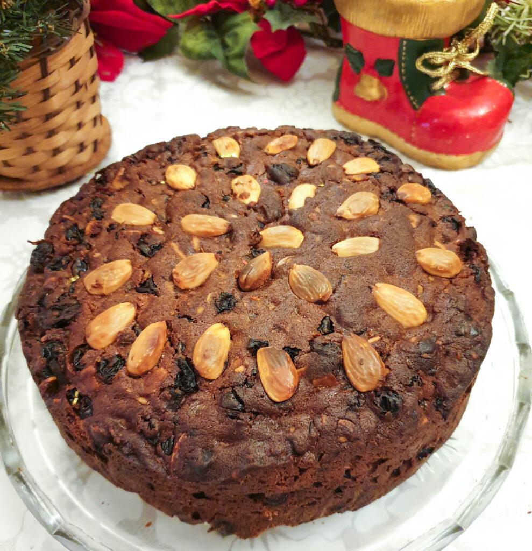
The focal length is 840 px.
Query: Tell me the width of the christmas fruit cake seen at (258, 325) in the real world.
[A] 47 mm [B] 76 mm [C] 200 mm [D] 123 mm
Result: [C] 200 mm
